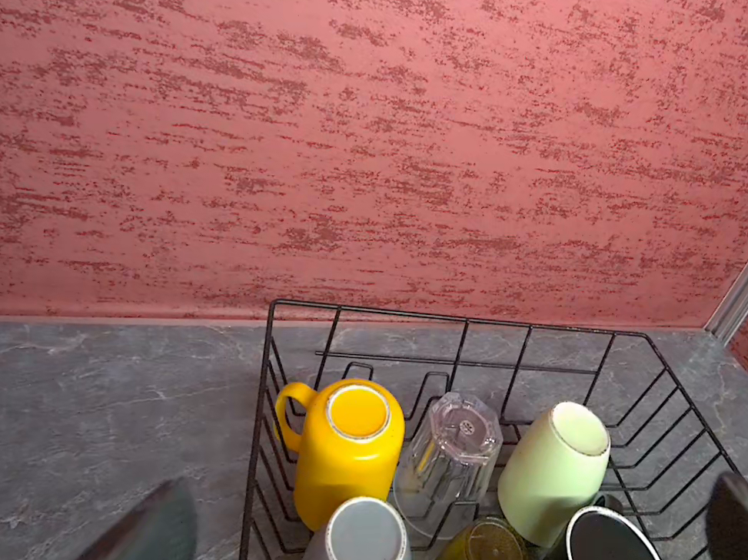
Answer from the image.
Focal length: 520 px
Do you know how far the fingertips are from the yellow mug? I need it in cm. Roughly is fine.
33
